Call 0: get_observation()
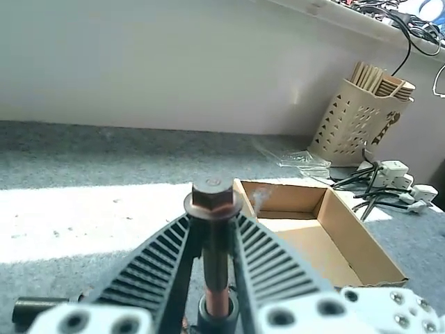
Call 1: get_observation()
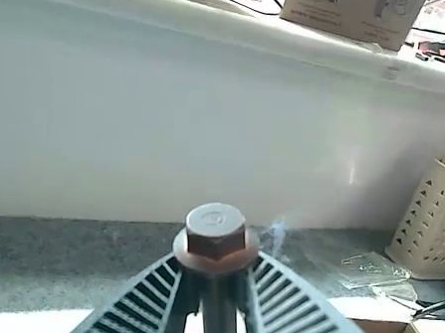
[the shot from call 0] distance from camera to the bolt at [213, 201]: 11.3cm.
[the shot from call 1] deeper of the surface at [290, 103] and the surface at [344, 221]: The surface at [344, 221].
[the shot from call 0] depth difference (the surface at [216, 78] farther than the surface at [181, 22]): 7.8cm.
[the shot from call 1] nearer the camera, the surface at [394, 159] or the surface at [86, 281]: The surface at [86, 281].
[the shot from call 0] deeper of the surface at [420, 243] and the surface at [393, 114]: The surface at [393, 114].
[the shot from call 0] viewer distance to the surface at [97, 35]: 41.1cm.
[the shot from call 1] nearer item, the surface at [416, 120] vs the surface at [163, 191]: The surface at [163, 191].
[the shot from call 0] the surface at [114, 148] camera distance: 44.3cm.
